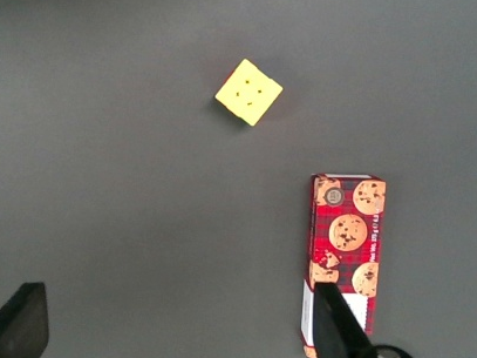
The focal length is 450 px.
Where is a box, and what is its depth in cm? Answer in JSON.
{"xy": [343, 261], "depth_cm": 56.5}
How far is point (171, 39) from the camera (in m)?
0.561
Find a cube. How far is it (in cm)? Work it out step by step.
Location: (249, 92)
Endpoints: (228, 77), (268, 108)
Apparent size = sqrt((268 - 228)^2 + (108 - 77)^2) = 51 px
Actual size ≈ 5.8 cm
Depth = focal length * actual size / apparent size = 450 * 5.8 / 51 = 51.2 cm
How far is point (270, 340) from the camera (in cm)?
61.9
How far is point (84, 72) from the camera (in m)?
0.564
